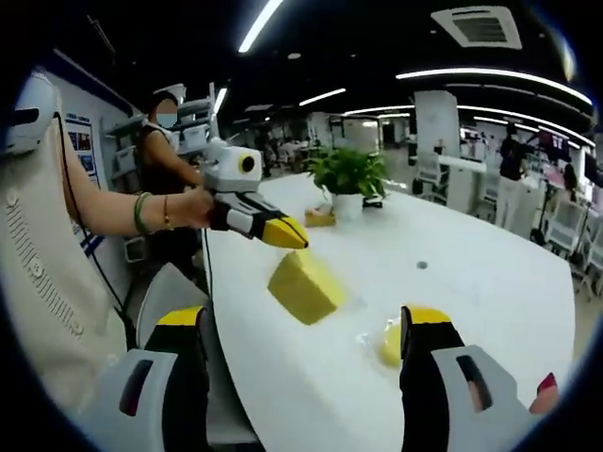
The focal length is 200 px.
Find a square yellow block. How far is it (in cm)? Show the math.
Location: (303, 285)
Endpoints: (281, 260), (329, 314)
Apparent size = √((329 - 281)² + (314 - 260)²) = 72 px
True size ≈ 8.6 cm
Distance = focal length · true size / apparent size = 200 · 8.6 / 72 = 23.9 cm
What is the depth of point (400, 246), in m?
0.659
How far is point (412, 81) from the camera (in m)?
3.788
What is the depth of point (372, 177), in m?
0.805
